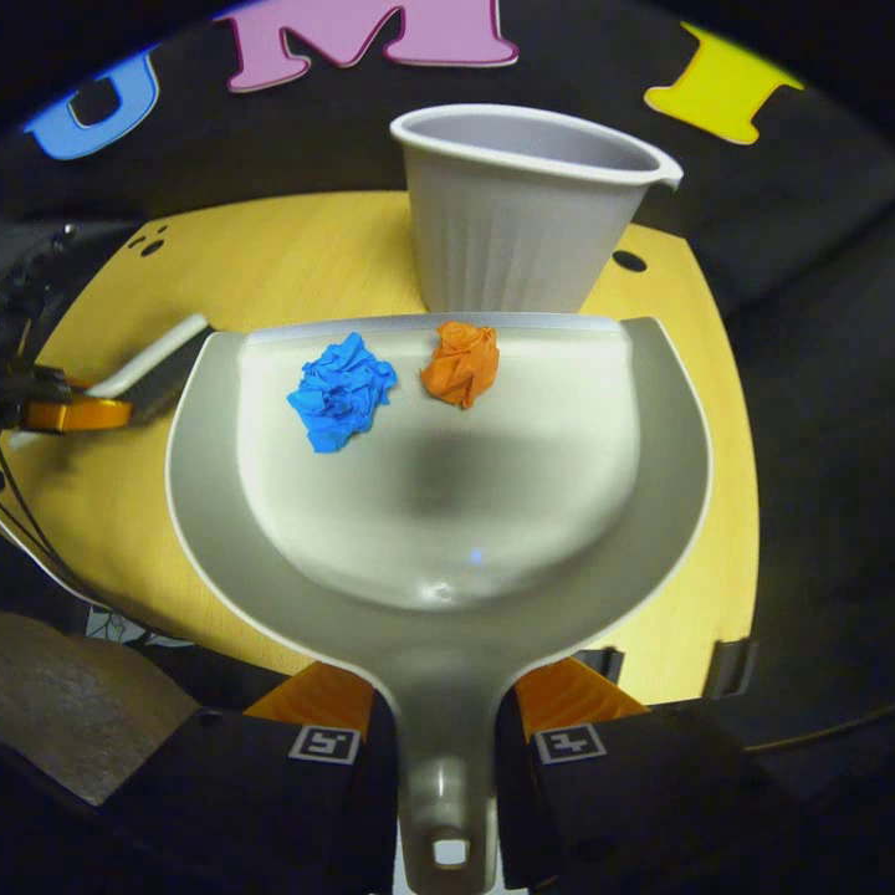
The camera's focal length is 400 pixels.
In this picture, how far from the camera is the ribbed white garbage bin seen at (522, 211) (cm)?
19.5 cm
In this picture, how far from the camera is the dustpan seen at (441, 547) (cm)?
15.5 cm
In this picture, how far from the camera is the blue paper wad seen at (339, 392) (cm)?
16.8 cm
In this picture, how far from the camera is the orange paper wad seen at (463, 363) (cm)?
16.4 cm
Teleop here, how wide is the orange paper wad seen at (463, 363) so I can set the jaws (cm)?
3.0 cm
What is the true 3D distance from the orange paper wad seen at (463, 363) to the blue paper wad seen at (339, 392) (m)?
0.055 m
